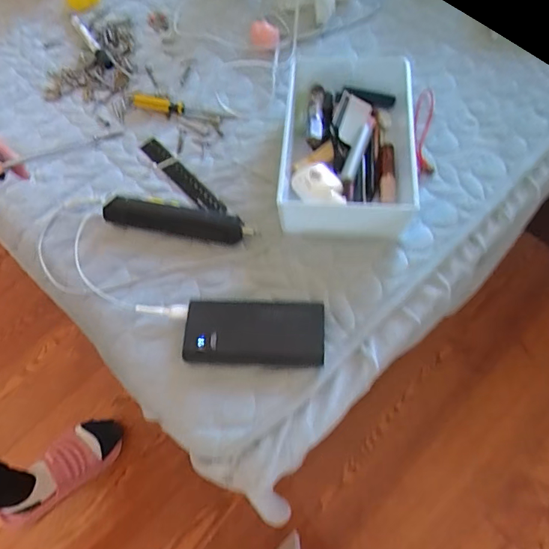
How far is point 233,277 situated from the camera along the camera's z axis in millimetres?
483

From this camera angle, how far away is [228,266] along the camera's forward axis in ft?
1.599

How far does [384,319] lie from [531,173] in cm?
26.2

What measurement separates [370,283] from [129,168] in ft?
1.107

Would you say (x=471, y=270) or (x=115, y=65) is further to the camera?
(x=115, y=65)

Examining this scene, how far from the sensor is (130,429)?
0.859 meters

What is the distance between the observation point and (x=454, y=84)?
0.597m

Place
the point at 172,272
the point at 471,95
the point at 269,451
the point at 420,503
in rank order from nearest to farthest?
the point at 269,451
the point at 172,272
the point at 471,95
the point at 420,503

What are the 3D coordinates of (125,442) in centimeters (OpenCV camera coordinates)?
(-29.2, 33.1, 84.5)

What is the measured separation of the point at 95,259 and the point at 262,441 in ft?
0.923

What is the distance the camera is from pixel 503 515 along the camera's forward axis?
0.784 m

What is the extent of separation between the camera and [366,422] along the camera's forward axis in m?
0.851

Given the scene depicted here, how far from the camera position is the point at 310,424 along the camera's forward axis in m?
0.422

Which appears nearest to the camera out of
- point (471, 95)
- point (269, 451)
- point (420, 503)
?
point (269, 451)

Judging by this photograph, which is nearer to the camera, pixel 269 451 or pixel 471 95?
pixel 269 451

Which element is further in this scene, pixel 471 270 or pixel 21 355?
pixel 21 355

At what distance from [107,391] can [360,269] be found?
647 millimetres

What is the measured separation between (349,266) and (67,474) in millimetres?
676

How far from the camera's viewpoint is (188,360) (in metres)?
0.440

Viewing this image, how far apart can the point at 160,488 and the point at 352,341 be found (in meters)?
0.585

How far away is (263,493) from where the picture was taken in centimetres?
42.7

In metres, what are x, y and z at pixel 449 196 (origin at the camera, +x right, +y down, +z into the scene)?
(0.206, -0.091, 0.505)

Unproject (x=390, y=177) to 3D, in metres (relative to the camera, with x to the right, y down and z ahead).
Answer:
(0.136, -0.114, 0.505)
